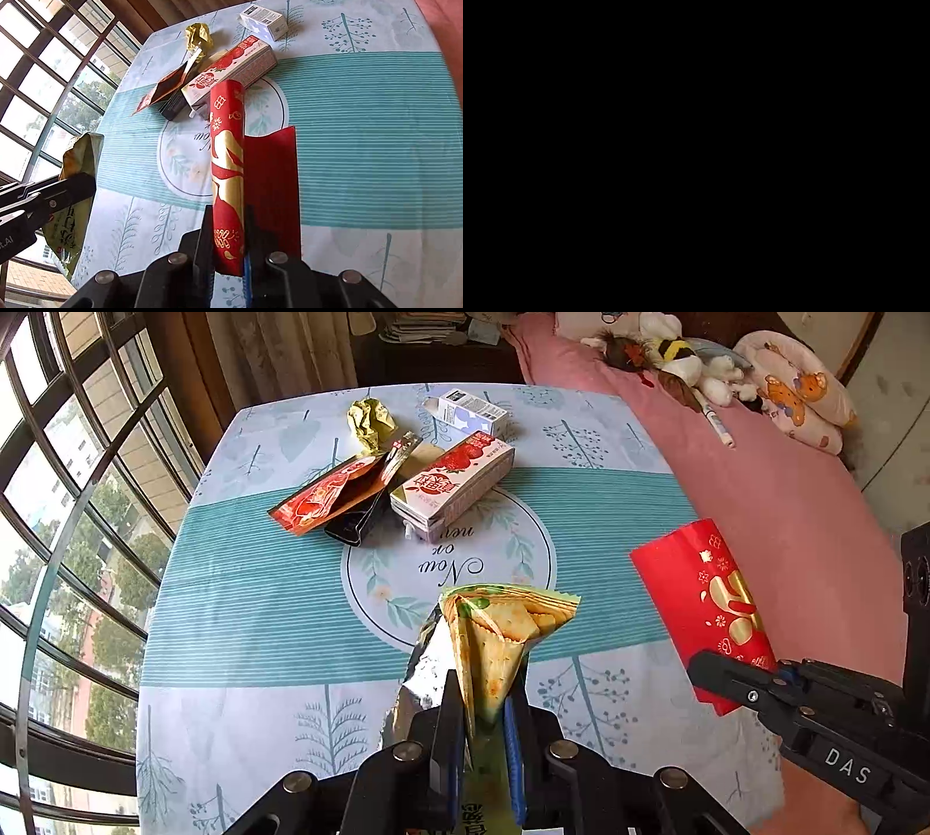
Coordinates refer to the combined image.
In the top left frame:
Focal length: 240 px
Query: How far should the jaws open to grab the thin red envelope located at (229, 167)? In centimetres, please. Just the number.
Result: 1.3
